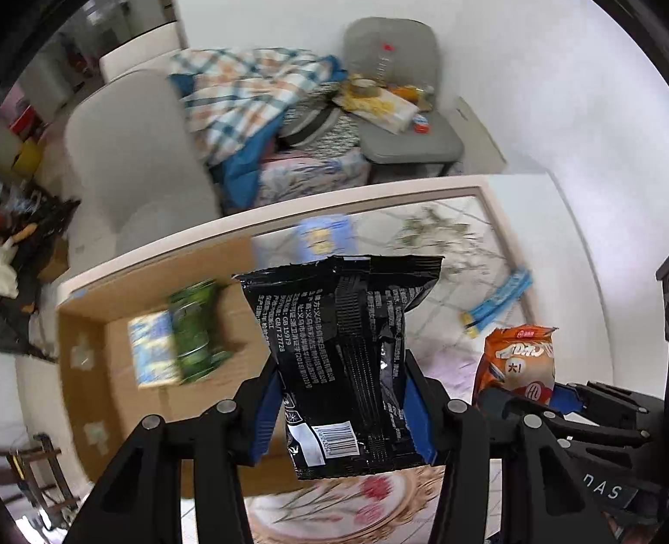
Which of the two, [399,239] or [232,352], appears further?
[399,239]

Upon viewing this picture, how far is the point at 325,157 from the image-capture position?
0.839m

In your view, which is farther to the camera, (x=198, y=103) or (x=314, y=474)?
(x=198, y=103)

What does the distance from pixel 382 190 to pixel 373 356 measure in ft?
1.167

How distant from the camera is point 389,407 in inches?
4.00

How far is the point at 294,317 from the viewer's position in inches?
4.03

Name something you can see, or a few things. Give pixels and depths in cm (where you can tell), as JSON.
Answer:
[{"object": "bench", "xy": [381, 187]}, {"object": "white wall", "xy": [532, 77]}, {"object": "grey padded chair", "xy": [404, 137], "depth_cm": 81.1}, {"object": "black packet", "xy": [342, 337], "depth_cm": 10.2}, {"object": "cardboard box", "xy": [134, 302], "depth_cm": 29.9}, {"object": "pale armchair", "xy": [134, 164], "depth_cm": 51.7}]

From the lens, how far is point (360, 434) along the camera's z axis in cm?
10.2

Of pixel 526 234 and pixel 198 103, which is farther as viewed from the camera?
pixel 198 103

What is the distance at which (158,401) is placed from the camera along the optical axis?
0.282m

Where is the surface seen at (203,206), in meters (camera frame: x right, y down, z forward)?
(-0.381, -0.193, 0.690)

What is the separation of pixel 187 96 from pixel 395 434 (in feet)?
3.076

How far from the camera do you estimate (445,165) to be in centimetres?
86.9

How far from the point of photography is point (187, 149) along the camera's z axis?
55.1cm

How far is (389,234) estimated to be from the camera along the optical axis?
385 mm

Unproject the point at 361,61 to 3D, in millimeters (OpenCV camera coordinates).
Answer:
(91, -750, 722)

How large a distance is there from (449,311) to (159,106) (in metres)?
0.726

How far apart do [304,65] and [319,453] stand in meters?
0.913
